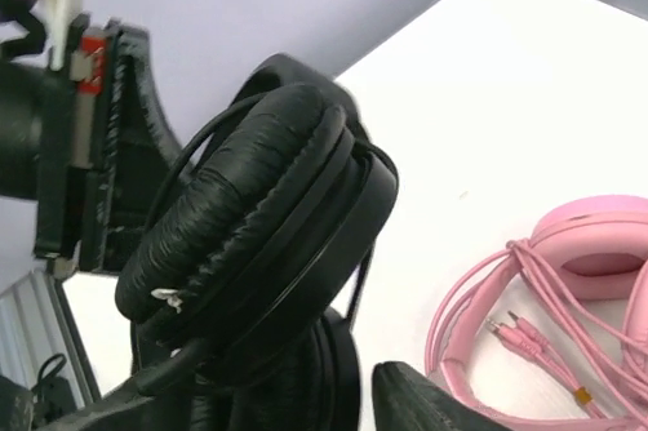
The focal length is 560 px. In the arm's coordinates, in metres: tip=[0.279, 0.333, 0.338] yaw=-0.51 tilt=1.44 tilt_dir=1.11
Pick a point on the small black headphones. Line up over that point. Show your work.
Small black headphones: pixel (254, 248)
Going straight down, the gripper lands at: (280, 368)
Gap right in the image ≈ 0.007 m (measured in the arm's xy plane; from this camera angle, the point appears left of the landing spot)
Gap up in the image ≈ 0.013 m
Image right, in the arm's axes = (cos(yaw), sin(yaw)) = (cos(-0.51), sin(-0.51)) = (0.873, -0.488)
Image up, in the arm's axes = (-sin(yaw), cos(yaw)) = (0.488, 0.873)
Move = gap right × image right + gap up × image up = 0.007 × (0.873, -0.488) + 0.013 × (0.488, 0.873) = (0.012, 0.008) m
Target = tip + move = (0.279, 0.333) + (0.012, 0.008) = (0.291, 0.341) m
Distance to move = √(0.012² + 0.008²) = 0.014 m
Lined up before moving (within 0.02 m)? 0.014 < 0.02, so yes
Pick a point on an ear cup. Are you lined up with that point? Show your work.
Ear cup: pixel (251, 183)
Going straight down, the gripper lands at: (280, 368)
Gap right in the image ≈ 0.010 m (measured in the arm's xy plane; from this camera angle, the point appears left of the landing spot)
Gap up in the image ≈ 0.025 m
Image right, in the arm's axes = (cos(yaw), sin(yaw)) = (cos(-0.51), sin(-0.51)) = (0.873, -0.488)
Image up, in the arm's axes = (-sin(yaw), cos(yaw)) = (0.488, 0.873)
Move = gap right × image right + gap up × image up = 0.010 × (0.873, -0.488) + 0.025 × (0.488, 0.873) = (0.021, 0.017) m
Target = tip + move = (0.279, 0.333) + (0.021, 0.017) = (0.300, 0.350) m
Distance to move = √(0.021² + 0.017²) = 0.027 m
Lined up (within 0.02 m)? 0.027 ≥ 0.02, so no
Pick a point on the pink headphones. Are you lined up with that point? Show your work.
Pink headphones: pixel (603, 250)
Going straight down, the gripper lands at: (280, 368)
Gap right in the image ≈ 0.142 m
Gap up in the image ≈ 0.168 m
Image right, in the arm's axes = (cos(yaw), sin(yaw)) = (cos(-0.51), sin(-0.51)) = (0.873, -0.488)
Image up, in the arm's axes = (-sin(yaw), cos(yaw)) = (0.488, 0.873)
Move = gap right × image right + gap up × image up = 0.142 × (0.873, -0.488) + 0.168 × (0.488, 0.873) = (0.206, 0.077) m
Target = tip + move = (0.279, 0.333) + (0.206, 0.077) = (0.485, 0.410) m
Distance to move = √(0.206² + 0.077²) = 0.220 m
Lined up (within 0.02 m)? 0.220 ≥ 0.02, so no
